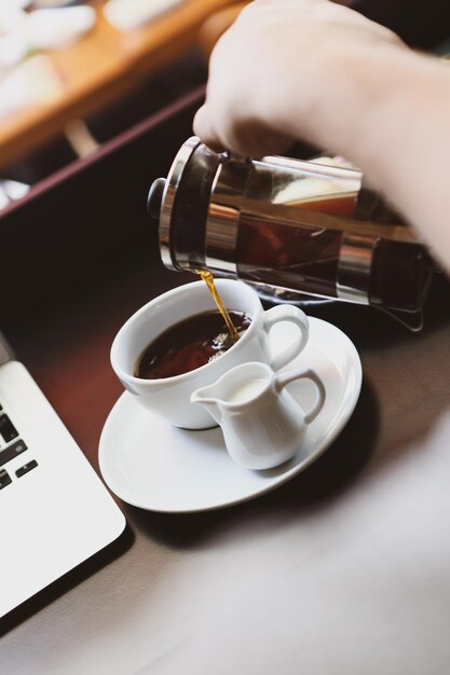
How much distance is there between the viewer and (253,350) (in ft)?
2.17

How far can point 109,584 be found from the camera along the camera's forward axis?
64 cm

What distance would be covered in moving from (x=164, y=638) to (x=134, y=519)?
0.12m

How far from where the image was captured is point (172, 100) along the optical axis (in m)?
1.43

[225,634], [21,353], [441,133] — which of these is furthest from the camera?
[21,353]

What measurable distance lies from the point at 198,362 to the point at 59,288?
37 centimetres

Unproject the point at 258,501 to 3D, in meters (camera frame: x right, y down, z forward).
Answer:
(0.03, 0.13, 0.64)

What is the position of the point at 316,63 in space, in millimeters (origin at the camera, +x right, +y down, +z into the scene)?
(52, -157, 449)

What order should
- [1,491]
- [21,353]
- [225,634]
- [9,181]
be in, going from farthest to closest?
1. [9,181]
2. [21,353]
3. [1,491]
4. [225,634]

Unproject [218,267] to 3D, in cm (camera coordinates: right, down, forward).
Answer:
(0, -5, 59)

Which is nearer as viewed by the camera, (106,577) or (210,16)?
(106,577)

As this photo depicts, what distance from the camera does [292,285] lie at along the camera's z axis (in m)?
0.58

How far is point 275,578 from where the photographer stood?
59 cm

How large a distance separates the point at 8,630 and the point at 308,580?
25cm

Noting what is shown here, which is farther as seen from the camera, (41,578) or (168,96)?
(168,96)

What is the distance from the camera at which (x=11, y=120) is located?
142 centimetres

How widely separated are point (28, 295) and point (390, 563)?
0.63 meters

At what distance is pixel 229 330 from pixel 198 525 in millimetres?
180

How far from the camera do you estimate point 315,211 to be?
1.75 ft

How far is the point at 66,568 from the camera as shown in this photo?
654 millimetres

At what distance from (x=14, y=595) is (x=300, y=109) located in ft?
1.49

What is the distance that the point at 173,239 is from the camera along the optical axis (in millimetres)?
583

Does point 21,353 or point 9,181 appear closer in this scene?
point 21,353
